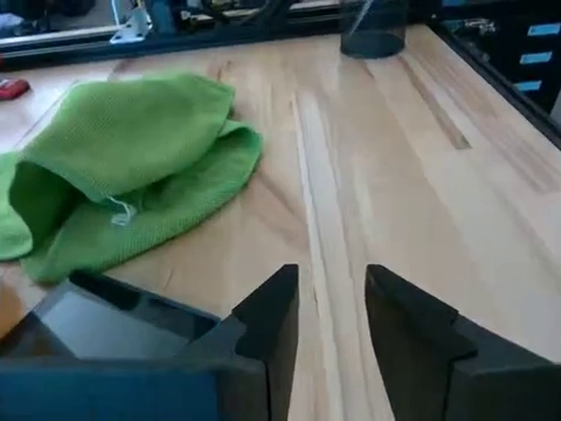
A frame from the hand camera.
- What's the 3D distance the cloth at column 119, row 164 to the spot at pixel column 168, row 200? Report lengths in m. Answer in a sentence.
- The distance is about 0.050 metres.
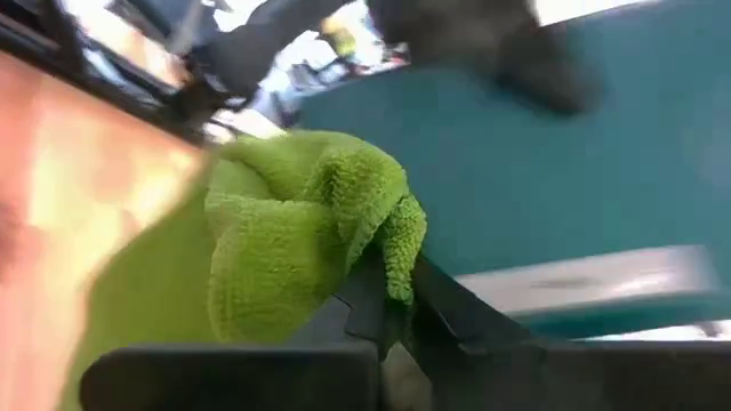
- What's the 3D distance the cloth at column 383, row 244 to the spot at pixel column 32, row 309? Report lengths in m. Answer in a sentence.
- The distance is about 0.299 metres.
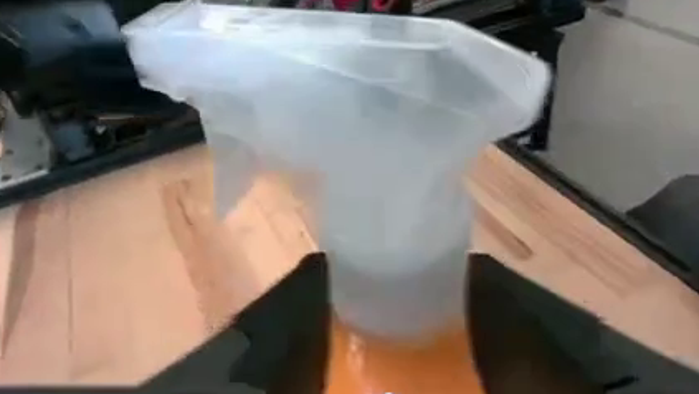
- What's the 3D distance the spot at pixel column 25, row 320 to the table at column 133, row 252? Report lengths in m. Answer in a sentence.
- The distance is about 0.098 metres.
